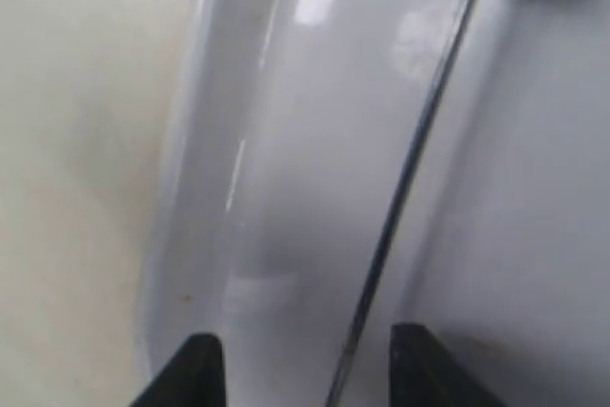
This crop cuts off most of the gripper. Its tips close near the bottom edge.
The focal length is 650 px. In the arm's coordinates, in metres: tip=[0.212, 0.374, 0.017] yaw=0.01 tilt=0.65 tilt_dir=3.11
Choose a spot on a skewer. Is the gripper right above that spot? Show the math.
Skewer: pixel (383, 244)
Spot straight below the gripper: (375, 334)
Error right in the image ≈ -0.001 m
Error up in the image ≈ 0.021 m
Image right, in the arm's axes = (cos(yaw), sin(yaw)) = (cos(0.01), sin(0.01)) = (1.000, 0.010)
Image up, in the arm's axes = (-sin(yaw), cos(yaw)) = (-0.010, 1.000)
Move = error right × image right + error up × image up = -0.001 × (1.000, 0.010) + 0.021 × (-0.010, 1.000) = (-0.001, 0.021) m
Target = tip + move = (0.212, 0.374) + (-0.001, 0.021) = (0.211, 0.395) m
Length of the move = √((-0.001)² + 0.021²) = 0.021 m
Lined up (within 0.02 m)? 0.021 ≥ 0.02, so no
